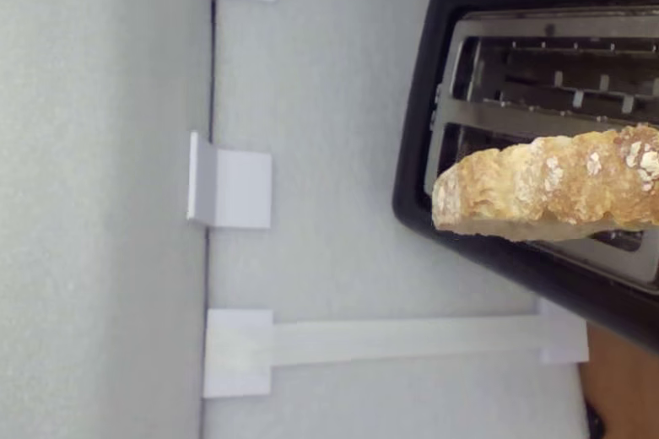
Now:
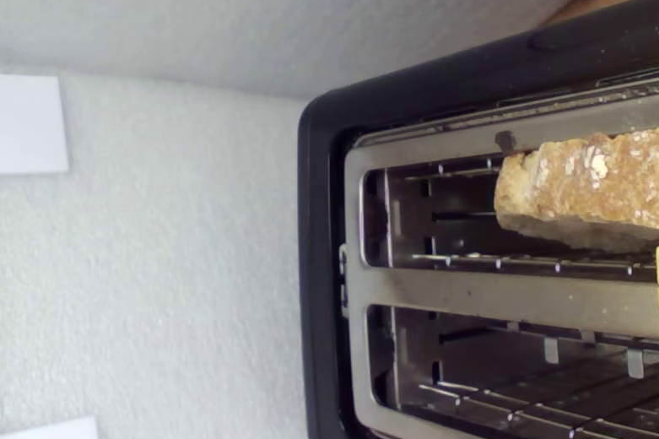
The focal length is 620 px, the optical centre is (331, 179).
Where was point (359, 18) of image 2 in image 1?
out of view
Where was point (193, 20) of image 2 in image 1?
out of view
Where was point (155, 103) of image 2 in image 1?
out of view
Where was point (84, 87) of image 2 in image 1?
out of view
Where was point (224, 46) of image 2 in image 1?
out of view
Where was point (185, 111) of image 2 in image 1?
out of view
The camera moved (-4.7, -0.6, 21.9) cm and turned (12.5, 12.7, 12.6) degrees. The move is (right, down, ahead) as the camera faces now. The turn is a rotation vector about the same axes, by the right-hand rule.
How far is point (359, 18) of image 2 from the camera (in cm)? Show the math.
Match in image 1: out of view, so can't triangulate
Estimated depth ≈ 52.3 cm
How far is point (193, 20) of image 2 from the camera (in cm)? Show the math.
Match in image 1: out of view, so can't triangulate
Estimated depth ≈ 47.4 cm
